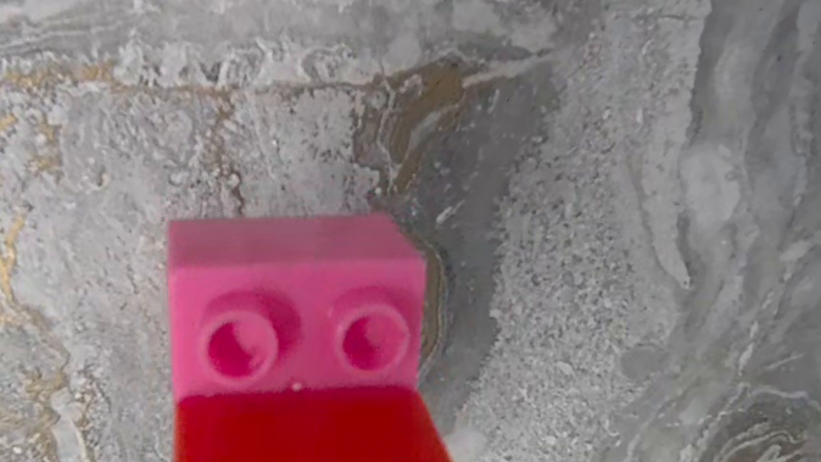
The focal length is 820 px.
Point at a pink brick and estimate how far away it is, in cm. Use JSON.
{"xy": [292, 294], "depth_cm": 10.8}
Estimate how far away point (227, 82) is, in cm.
18.0
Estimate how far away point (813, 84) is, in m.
0.212
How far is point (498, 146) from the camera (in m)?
0.200
